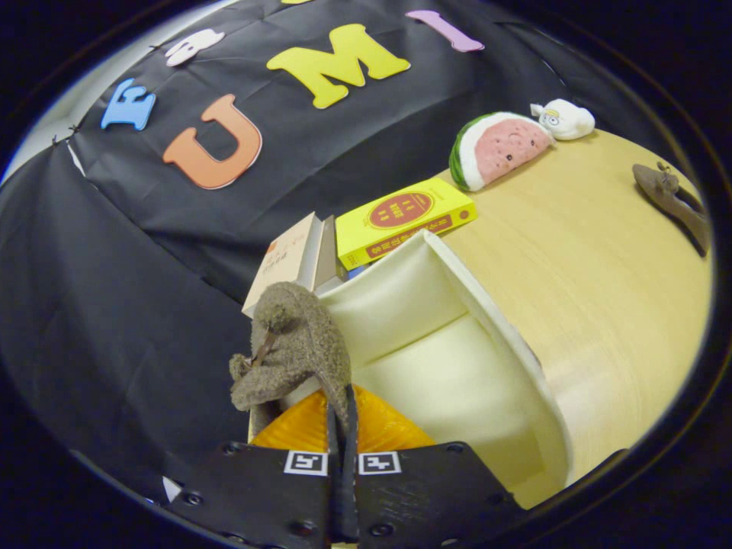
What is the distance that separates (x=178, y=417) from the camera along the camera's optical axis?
48.3 cm

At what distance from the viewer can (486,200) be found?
0.445 metres

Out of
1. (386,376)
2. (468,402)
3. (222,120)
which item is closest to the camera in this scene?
(468,402)

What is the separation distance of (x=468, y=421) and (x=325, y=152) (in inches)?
30.17

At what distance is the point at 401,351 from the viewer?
0.942 ft

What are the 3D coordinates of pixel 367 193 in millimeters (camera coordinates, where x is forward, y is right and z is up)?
(730, 9, 291)

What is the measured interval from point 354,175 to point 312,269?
431 mm

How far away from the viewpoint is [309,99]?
52.1 cm

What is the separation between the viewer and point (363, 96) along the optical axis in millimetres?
532

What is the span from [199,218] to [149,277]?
0.306 metres

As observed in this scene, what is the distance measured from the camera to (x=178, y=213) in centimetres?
64.8

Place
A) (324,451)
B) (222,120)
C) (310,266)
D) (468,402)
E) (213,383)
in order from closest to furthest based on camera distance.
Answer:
(324,451) → (468,402) → (310,266) → (222,120) → (213,383)

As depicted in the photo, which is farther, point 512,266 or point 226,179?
point 226,179

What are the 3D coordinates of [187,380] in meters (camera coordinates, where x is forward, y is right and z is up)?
(0.587, -0.598, -0.411)

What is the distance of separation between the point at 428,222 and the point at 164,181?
34.13 inches

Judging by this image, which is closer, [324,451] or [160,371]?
[324,451]

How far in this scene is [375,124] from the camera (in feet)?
1.953

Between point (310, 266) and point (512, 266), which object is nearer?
point (512, 266)

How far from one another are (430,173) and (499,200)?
352 millimetres

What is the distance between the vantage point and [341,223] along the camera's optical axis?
1.722 ft

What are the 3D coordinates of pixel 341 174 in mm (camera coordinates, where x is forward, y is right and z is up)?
(685, -71, 345)

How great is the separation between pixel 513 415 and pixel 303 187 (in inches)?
30.60

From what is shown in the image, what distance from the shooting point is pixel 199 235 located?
709mm
